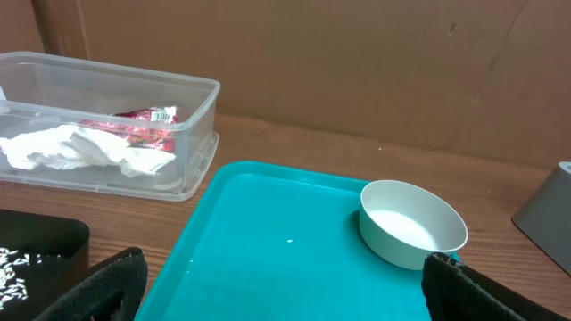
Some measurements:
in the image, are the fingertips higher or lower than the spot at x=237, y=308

The fingertips are higher in the image.

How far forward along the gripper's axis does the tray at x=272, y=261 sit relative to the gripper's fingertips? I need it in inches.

Around 6.0 in to go.

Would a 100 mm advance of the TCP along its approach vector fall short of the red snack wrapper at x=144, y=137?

Yes.

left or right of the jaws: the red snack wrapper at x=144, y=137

The answer is left.

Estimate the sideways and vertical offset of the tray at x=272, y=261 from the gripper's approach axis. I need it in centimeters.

To line the gripper up with the tray at x=272, y=261 in its own frame, it should move 1.4 cm left and 15.2 cm down.

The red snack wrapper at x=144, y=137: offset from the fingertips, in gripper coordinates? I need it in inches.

You'd move 6.2 in left, 1.8 in down and 9.0 in forward.

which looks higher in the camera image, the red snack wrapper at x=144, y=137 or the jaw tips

In the camera image, the red snack wrapper at x=144, y=137 appears higher than the jaw tips.

